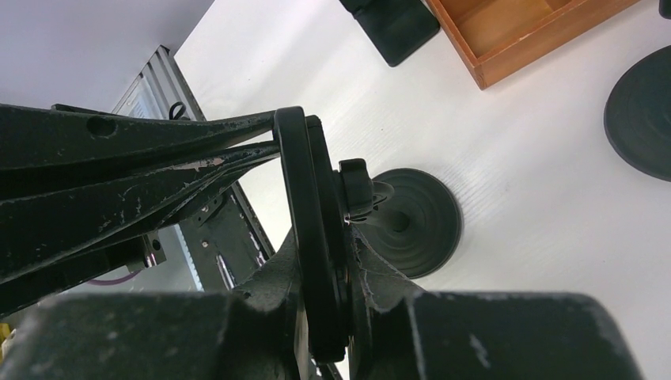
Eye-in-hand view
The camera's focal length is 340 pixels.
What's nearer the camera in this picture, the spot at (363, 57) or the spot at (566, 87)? the spot at (566, 87)
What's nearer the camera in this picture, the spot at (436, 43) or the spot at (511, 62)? the spot at (511, 62)
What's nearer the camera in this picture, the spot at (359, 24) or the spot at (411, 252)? the spot at (411, 252)
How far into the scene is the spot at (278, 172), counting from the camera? 463 mm
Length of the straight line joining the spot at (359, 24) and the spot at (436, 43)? 112 mm
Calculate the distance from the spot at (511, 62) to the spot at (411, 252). 201 mm
